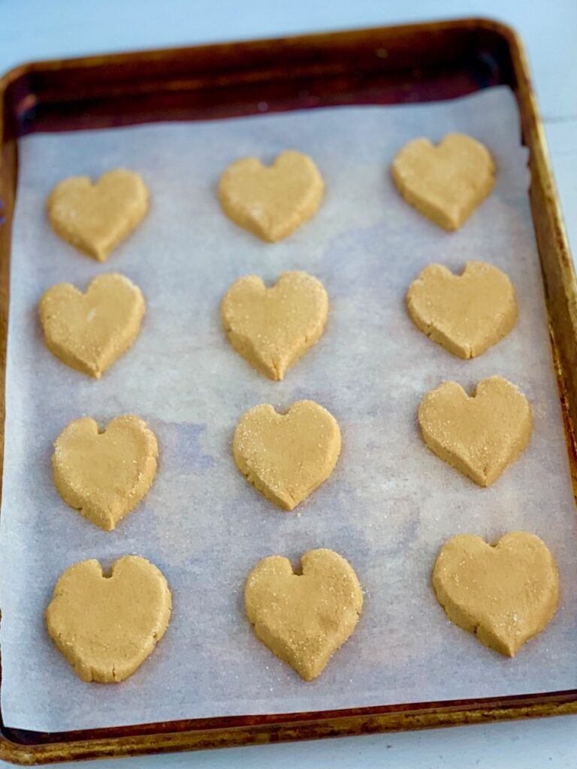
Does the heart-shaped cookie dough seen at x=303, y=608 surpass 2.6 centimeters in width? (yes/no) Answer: Yes
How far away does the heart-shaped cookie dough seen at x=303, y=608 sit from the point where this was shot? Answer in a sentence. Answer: Looking through the camera, the heart-shaped cookie dough seen at x=303, y=608 is about 73.0 centimeters away.
